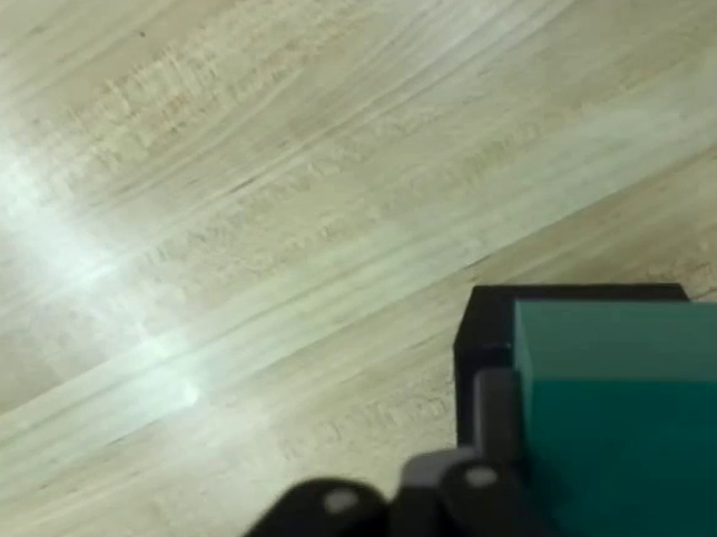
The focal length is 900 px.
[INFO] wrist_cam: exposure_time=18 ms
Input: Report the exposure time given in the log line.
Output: 18 ms
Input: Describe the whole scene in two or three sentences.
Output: The camera looks at a pale wood-grain surface with bright glare on the left side. A teal, box-shaped object is at the lower right, with a black object partly behind it. Blurry dark parts, probably of the gripper, show along the bottom edge.
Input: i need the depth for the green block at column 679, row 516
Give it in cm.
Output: 12.9 centimeters.
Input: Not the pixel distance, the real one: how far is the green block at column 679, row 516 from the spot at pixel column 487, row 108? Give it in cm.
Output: 17.2 centimeters.
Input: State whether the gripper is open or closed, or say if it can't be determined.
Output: Can't tell from this view.
